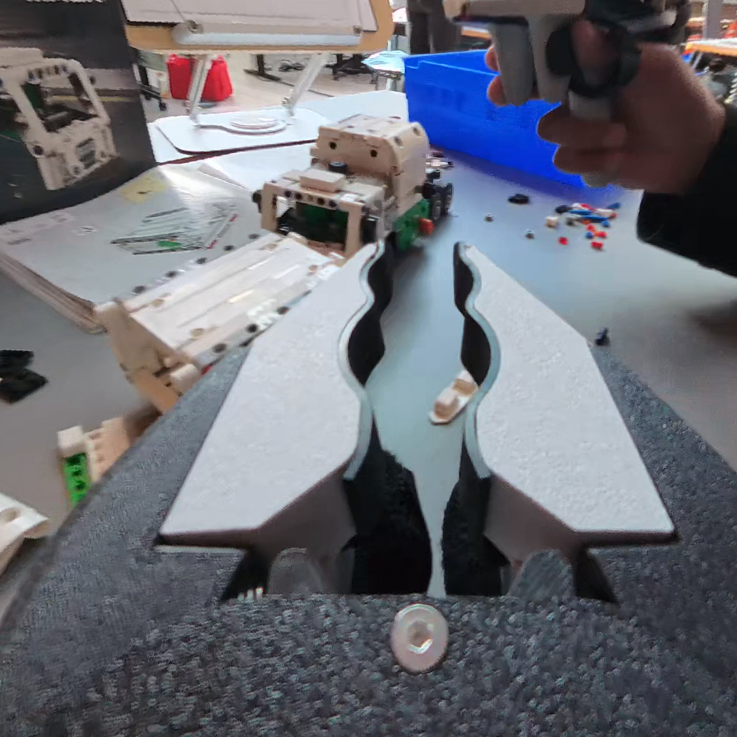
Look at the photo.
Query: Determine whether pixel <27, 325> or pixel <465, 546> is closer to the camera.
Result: pixel <465, 546>
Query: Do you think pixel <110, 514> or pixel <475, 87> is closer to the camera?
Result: pixel <110, 514>
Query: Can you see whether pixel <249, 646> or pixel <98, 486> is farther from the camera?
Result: pixel <98, 486>
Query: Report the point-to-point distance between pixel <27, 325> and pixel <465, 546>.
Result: 28.4 cm
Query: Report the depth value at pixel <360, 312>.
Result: 10.5 cm
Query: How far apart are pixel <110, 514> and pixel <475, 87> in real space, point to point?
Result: 59.7 cm
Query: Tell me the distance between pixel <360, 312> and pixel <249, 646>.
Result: 6.5 cm
